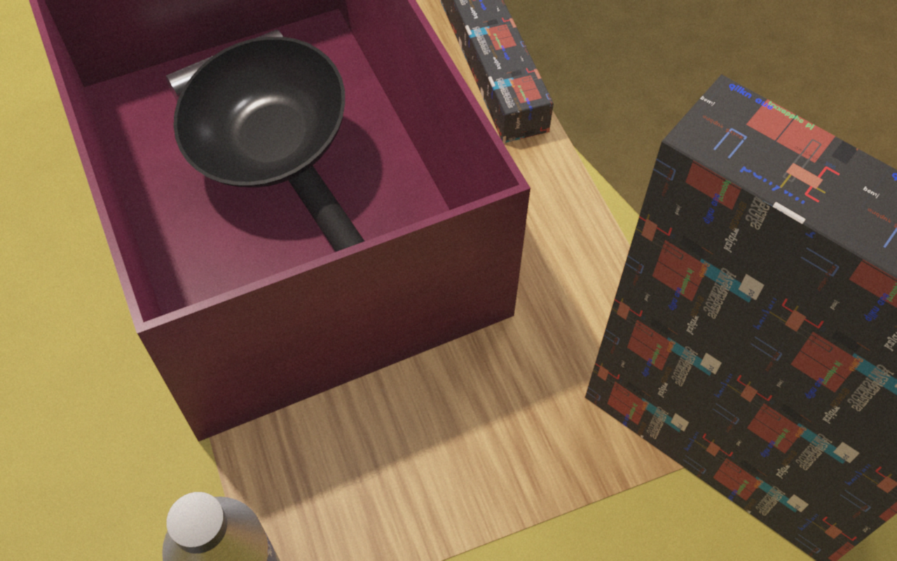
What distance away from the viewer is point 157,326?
1.902 feet

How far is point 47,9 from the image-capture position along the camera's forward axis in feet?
2.622

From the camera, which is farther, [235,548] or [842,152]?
[235,548]

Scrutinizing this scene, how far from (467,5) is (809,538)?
21.31 inches

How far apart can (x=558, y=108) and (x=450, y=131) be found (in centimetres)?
135.2

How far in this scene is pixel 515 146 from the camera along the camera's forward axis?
86.8 cm

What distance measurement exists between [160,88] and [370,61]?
0.636ft

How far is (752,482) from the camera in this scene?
661 mm

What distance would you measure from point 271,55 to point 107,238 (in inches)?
11.27

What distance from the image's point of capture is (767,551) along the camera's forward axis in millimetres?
684

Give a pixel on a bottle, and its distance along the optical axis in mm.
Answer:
(214, 531), 522 mm

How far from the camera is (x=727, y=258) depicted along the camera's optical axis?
51.1 centimetres

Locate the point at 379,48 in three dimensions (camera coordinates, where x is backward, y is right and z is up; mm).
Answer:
(-854, -60, 203)

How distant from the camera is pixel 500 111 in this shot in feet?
2.777

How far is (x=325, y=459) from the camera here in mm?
715

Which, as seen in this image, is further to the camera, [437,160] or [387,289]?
[437,160]

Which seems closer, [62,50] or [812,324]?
[812,324]

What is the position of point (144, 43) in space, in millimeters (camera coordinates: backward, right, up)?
(-885, -275, 215)
